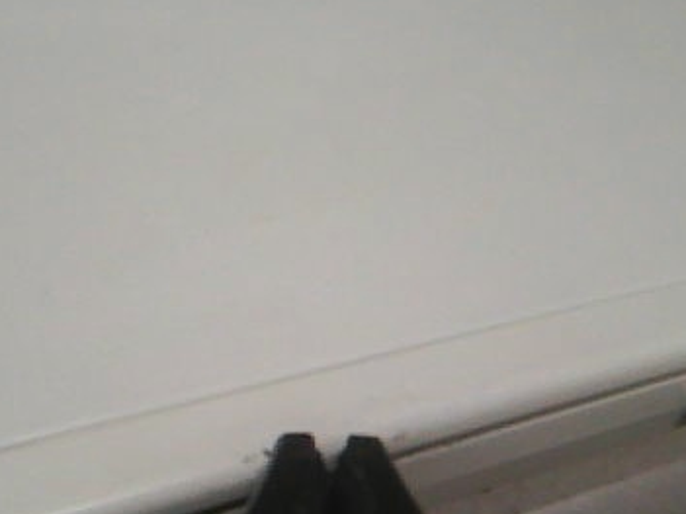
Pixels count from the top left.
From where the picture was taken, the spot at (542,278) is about 15 centimetres away.
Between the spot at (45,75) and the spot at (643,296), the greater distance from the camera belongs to the spot at (45,75).
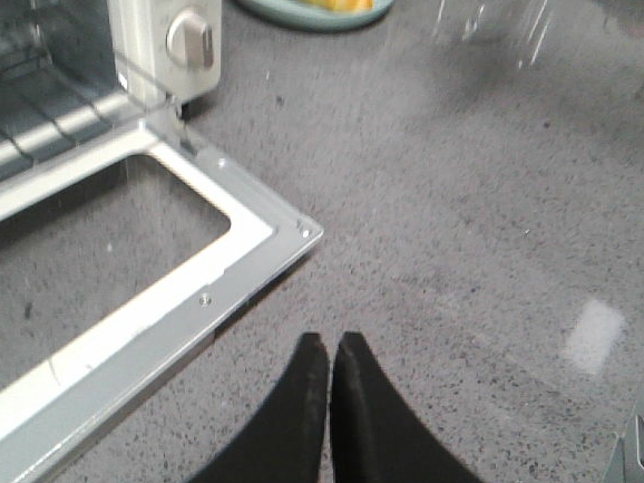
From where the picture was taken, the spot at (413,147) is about 45 centimetres away.
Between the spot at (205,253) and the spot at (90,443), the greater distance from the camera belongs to the spot at (205,253).
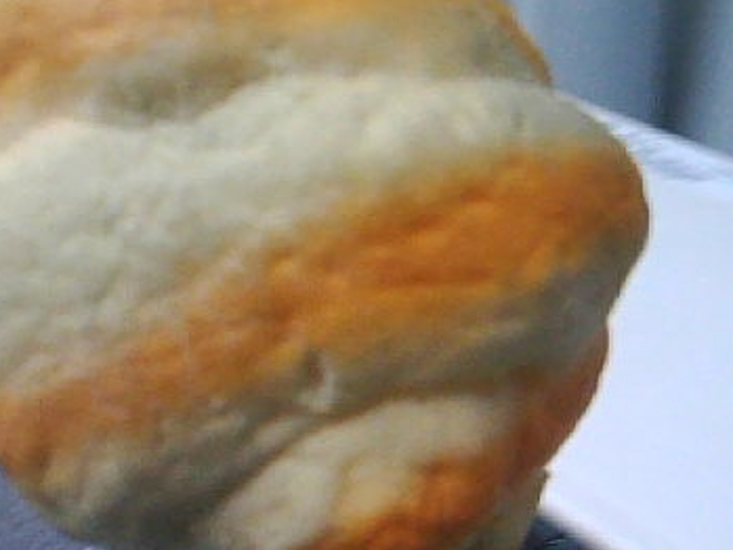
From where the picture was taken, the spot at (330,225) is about 9 centimetres away.
